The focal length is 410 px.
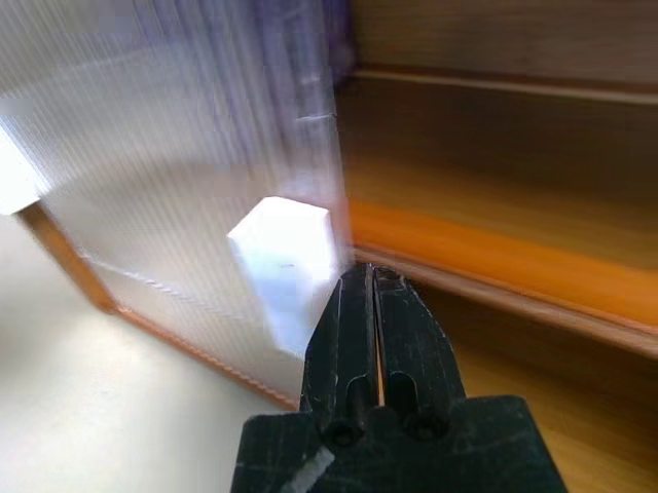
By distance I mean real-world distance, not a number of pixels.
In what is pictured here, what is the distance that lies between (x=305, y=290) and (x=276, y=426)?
6.6 centimetres

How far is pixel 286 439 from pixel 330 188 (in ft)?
0.247

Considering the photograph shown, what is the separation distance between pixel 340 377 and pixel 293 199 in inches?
2.63

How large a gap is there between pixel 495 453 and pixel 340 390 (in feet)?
0.083

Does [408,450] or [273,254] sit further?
[273,254]

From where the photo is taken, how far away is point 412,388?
0.233 ft

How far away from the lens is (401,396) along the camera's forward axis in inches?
2.91

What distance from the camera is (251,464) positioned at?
0.195ft

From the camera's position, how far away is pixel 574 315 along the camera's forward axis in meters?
0.250

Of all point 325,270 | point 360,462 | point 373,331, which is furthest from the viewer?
point 325,270

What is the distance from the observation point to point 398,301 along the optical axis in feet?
0.292

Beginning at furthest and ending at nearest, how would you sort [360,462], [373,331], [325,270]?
[325,270] → [373,331] → [360,462]

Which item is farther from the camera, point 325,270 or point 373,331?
point 325,270

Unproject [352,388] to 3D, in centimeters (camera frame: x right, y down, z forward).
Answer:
(0.5, 2.5, 7.1)

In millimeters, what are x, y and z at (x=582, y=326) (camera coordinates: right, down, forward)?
(160, 49, 249)

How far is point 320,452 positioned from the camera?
0.059 meters

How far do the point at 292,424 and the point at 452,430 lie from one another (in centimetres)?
2.5

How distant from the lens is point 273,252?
0.130m

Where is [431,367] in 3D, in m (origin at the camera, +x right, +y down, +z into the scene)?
(0.019, 0.022, 0.073)

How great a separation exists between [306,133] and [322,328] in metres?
0.058

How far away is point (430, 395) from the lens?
6.9 cm

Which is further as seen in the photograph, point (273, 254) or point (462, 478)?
point (273, 254)

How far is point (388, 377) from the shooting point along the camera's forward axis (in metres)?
0.074
